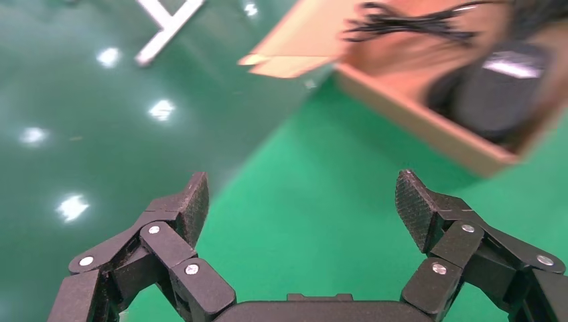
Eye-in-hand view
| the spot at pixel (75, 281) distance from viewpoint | 84 mm |
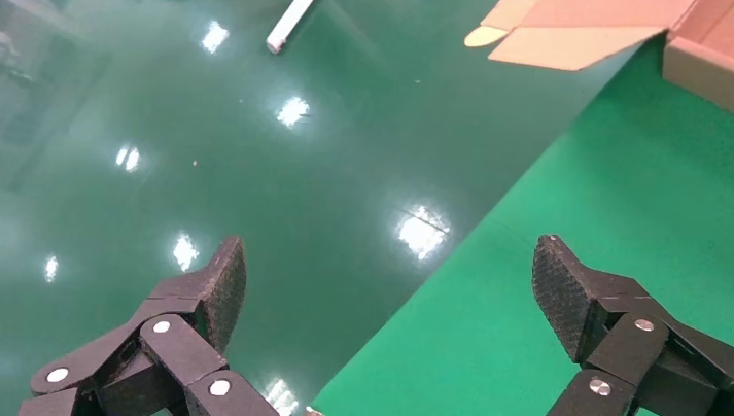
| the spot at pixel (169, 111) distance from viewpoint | 656 mm |
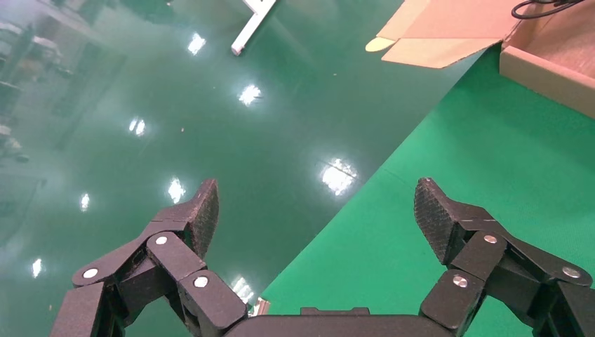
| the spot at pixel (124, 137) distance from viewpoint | 688 mm |
